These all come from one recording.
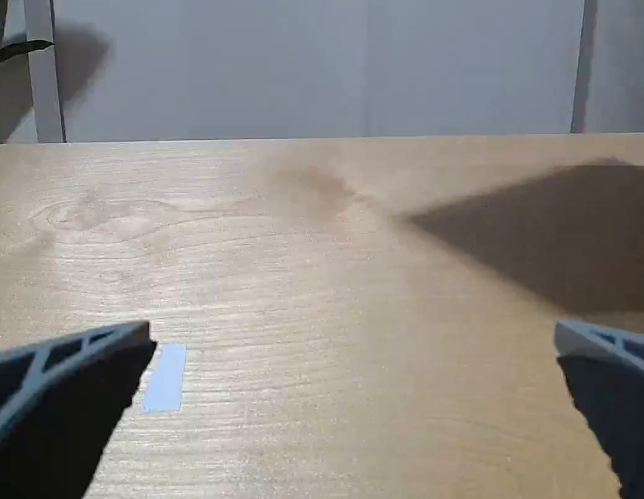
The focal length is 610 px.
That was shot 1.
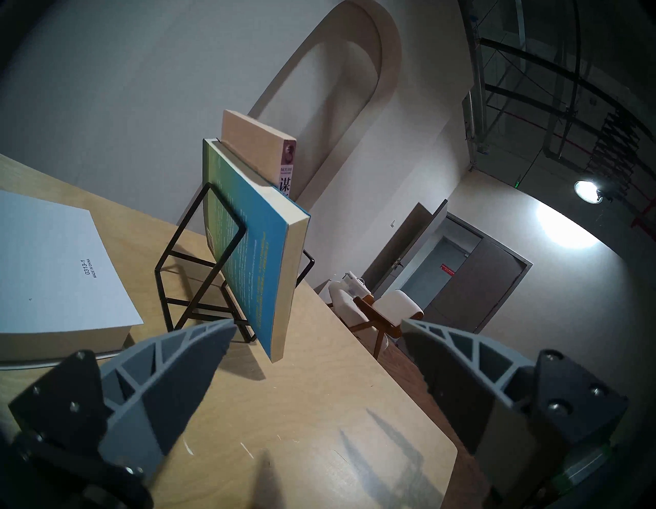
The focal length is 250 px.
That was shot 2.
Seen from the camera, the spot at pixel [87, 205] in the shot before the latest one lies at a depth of 419 mm.
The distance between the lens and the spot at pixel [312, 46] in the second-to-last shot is 1495 mm.
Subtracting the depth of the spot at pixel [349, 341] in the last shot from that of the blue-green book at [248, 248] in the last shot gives -317 mm.
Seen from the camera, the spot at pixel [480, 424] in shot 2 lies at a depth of 61 mm.
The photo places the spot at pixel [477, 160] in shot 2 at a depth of 3799 mm.
